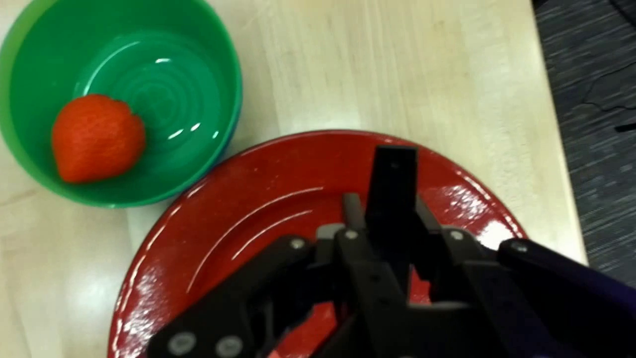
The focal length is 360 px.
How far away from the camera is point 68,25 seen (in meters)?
0.199

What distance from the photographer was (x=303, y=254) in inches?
4.45

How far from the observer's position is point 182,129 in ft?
0.745

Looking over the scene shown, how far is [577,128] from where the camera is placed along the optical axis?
125.9 cm

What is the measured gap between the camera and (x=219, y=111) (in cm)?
22.8

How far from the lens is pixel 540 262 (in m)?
0.111

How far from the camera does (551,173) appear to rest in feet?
0.796

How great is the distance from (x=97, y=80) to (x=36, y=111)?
0.134ft

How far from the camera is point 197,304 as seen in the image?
91mm

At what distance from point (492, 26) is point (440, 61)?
43 mm

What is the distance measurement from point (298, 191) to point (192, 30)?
0.376 ft

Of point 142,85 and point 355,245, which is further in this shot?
point 142,85

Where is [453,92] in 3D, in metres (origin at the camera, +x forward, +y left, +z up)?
(0.244, -0.091, 0.058)

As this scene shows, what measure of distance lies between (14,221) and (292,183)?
7.23 inches

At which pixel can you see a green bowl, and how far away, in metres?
[164, 64], 0.228 metres

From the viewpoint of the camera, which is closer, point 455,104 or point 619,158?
point 455,104

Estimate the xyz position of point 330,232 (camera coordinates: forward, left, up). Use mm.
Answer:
(142, -5, -21)

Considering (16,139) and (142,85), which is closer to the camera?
(16,139)
